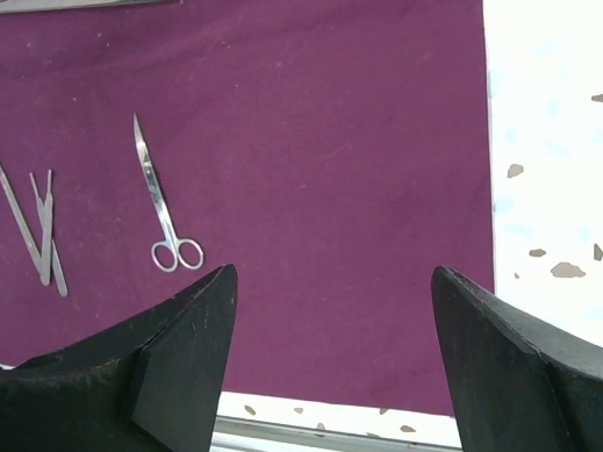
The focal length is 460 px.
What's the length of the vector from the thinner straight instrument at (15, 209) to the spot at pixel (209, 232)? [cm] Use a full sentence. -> distance from the thinner straight instrument at (15, 209) to the spot at pixel (209, 232) is roughly 22 cm
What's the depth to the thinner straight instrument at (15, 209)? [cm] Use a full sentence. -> The thinner straight instrument at (15, 209) sits 46 cm from the camera.
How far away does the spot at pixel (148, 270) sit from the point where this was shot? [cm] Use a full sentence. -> Measured from the camera, the spot at pixel (148, 270) is 42 cm away.
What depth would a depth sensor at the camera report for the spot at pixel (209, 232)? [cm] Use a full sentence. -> The image puts the spot at pixel (209, 232) at a depth of 38 cm.
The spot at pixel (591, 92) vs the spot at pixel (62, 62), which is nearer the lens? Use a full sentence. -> Comparing how far the spot at pixel (591, 92) and the spot at pixel (62, 62) are from the camera, the nearer is the spot at pixel (591, 92).
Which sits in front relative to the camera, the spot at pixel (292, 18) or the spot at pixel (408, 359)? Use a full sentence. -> Between the spot at pixel (292, 18) and the spot at pixel (408, 359), the one more in the foreground is the spot at pixel (292, 18).
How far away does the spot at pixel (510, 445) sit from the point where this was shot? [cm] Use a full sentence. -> From the viewpoint of this photo, the spot at pixel (510, 445) is 8 cm away.
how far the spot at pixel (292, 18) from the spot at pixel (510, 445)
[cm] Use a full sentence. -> distance from the spot at pixel (292, 18) to the spot at pixel (510, 445) is roughly 29 cm
